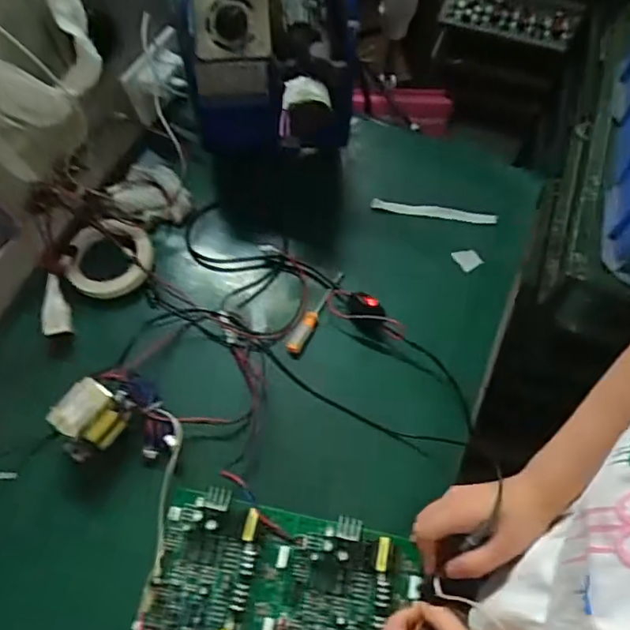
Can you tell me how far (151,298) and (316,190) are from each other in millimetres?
254

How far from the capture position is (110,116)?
65.3cm

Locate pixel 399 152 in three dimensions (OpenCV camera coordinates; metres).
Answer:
(0.120, -0.230, 0.791)

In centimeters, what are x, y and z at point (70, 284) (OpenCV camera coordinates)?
(-28.2, -3.5, 64.4)

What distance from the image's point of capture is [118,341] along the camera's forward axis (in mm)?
651

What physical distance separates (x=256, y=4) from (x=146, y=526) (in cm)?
53.5

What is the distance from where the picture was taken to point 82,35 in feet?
1.791

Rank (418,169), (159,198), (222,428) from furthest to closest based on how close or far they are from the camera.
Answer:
(418,169), (159,198), (222,428)

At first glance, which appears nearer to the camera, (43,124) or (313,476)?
(43,124)

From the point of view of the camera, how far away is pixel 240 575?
0.537 m

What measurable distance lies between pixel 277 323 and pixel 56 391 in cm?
25.7

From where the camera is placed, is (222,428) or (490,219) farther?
(490,219)

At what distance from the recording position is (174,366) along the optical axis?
2.140ft

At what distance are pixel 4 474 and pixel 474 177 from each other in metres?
0.714

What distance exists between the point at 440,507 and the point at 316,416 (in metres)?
0.170

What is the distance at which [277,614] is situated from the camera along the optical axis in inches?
20.87

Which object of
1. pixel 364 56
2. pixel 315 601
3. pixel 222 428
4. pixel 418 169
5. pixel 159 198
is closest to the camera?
pixel 315 601

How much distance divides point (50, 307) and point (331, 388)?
32.8 centimetres

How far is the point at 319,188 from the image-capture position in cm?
73.2

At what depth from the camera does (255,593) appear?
1.765ft

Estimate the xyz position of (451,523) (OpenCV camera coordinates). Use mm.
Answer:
(122, 188, 502)

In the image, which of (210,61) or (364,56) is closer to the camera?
(210,61)

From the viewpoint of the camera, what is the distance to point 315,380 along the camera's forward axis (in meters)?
0.632
